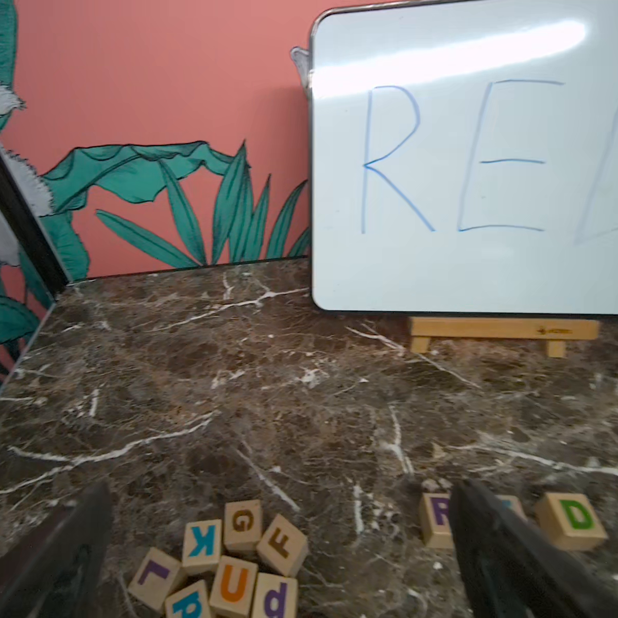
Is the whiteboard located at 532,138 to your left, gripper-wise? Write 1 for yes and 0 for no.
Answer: 0
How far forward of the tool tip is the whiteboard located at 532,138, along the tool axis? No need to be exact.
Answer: 32 centimeters
